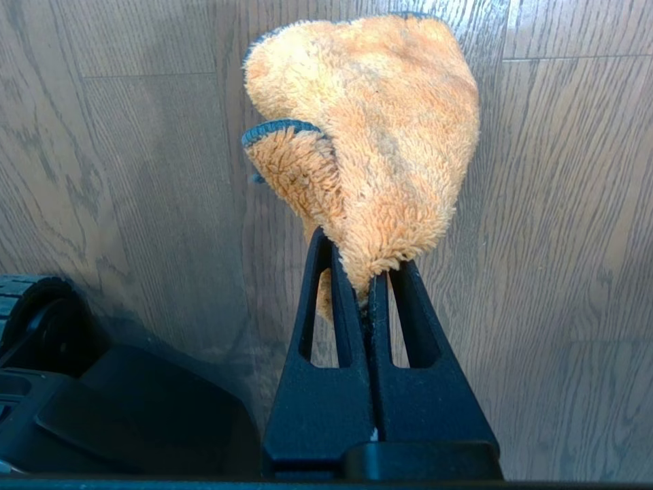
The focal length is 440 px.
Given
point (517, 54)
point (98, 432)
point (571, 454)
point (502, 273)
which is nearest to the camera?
point (98, 432)

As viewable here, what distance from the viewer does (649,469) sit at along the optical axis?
2.033 feet

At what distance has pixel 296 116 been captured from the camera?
0.518 feet

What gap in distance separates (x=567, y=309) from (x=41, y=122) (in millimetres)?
596

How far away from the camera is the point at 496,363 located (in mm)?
542

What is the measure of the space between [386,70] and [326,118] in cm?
4.5

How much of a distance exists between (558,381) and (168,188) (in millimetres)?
522

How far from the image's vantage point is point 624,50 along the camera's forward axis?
382 mm

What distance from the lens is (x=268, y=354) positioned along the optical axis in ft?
1.787

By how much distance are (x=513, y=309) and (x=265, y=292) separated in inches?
11.24

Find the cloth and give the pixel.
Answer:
(373, 128)

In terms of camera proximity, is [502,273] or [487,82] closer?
[487,82]

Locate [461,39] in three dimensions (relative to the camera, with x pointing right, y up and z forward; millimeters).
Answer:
(117, 179, 380)

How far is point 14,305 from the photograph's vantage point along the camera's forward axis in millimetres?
408

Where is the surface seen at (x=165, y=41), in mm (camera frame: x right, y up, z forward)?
(-145, 182, 386)

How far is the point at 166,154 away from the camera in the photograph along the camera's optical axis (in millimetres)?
432

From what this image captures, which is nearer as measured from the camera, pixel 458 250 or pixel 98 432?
pixel 98 432

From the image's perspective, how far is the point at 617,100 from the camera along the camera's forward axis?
1.314ft
